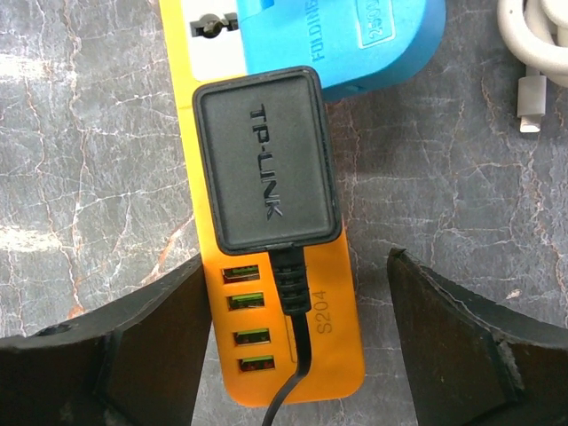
Wiping the photo from its right edge toward its left edge, which gets reached sooner, the chunky blue adapter or the orange power strip?
Answer:
The chunky blue adapter
To crop the orange power strip out of this picture while leaving the chunky blue adapter in, which edge, right or left, should the crop come from?
Answer:
Left
